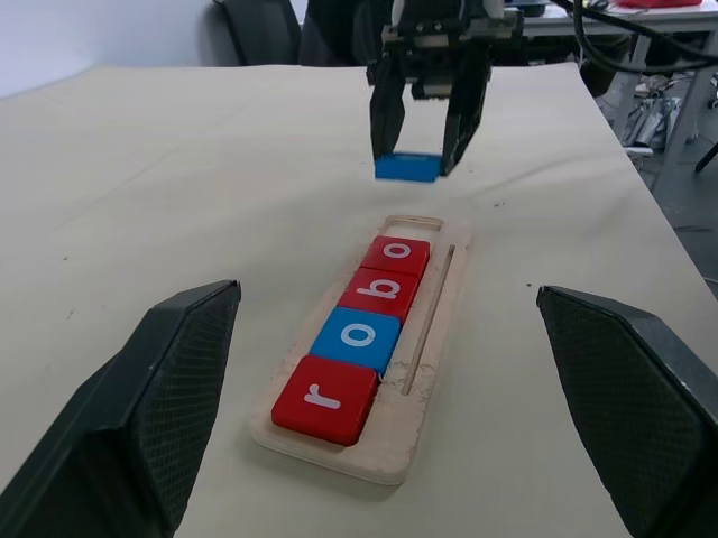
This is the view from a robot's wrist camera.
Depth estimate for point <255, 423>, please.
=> 0.15 m.
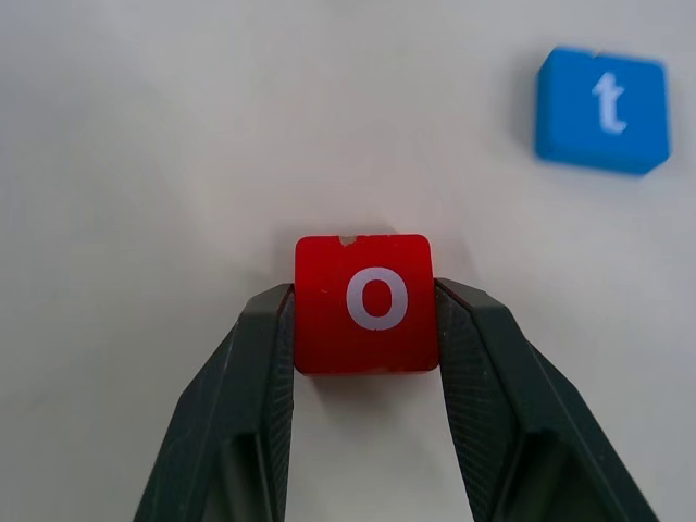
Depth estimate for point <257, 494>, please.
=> 0.06 m.
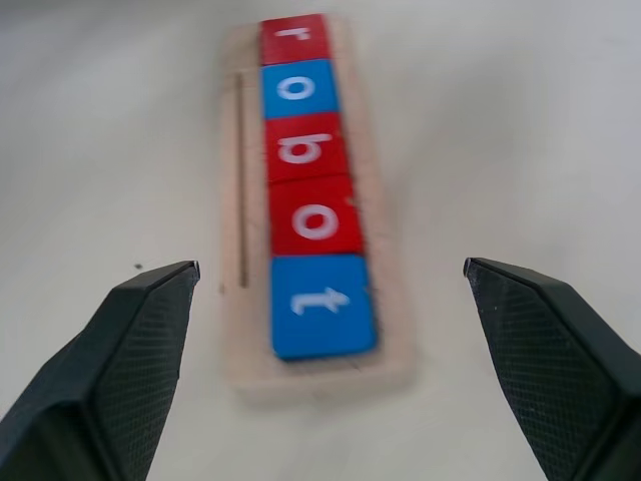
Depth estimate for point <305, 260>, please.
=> 0.13 m.
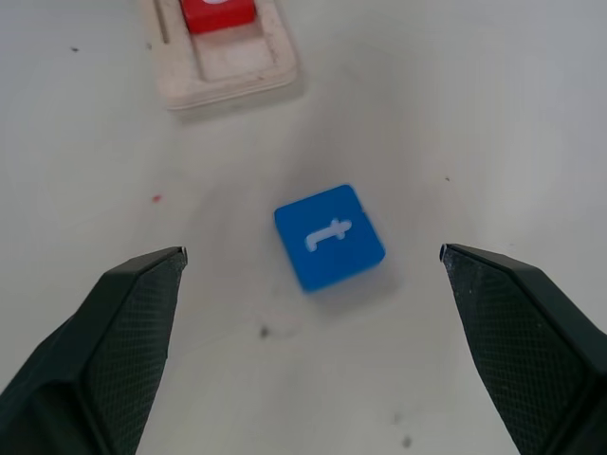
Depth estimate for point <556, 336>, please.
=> 0.06 m.
